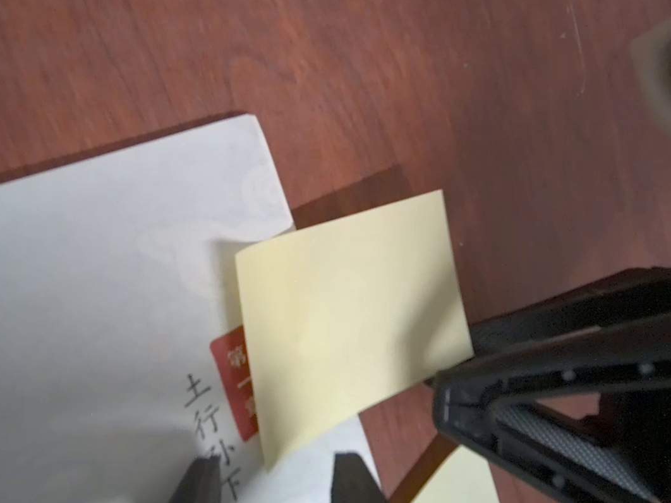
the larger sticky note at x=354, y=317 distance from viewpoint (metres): 0.123
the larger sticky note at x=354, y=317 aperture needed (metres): 0.052
